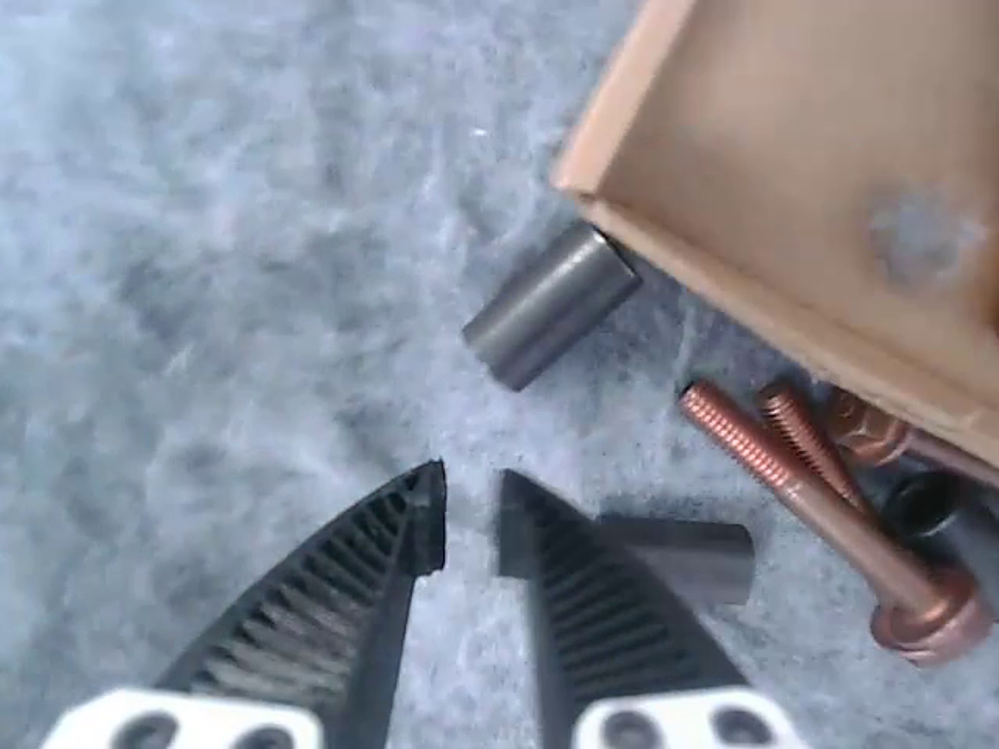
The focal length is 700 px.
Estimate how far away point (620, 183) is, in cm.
14.3
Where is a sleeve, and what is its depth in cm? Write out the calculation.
Location: (550, 305)
Edge pixels: (523, 270), (581, 338)
Apparent span = sqrt((581 - 523)**2 + (338 - 270)**2) = 89 px
Physical span ~ 1.9 cm
Depth = focal length * physical span / apparent span = 700 * 1.9 / 89 = 14.9 cm
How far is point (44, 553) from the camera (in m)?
0.179
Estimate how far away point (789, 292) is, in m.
0.149
